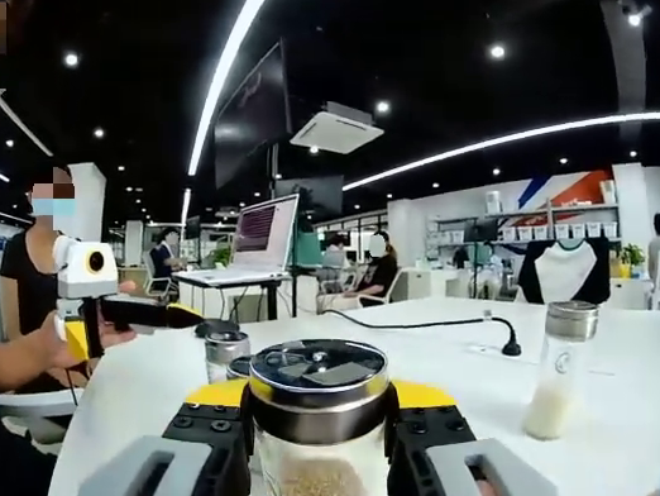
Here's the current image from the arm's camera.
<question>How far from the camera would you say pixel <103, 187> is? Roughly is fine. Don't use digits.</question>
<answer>Twelve feet</answer>
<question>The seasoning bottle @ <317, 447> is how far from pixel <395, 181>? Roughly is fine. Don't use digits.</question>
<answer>Eighteen feet</answer>
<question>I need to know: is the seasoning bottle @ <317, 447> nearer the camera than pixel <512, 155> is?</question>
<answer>Yes</answer>
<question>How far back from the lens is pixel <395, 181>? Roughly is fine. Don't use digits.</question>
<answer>Seventeen feet</answer>
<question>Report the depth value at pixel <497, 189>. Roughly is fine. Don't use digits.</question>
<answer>Fifteen feet</answer>
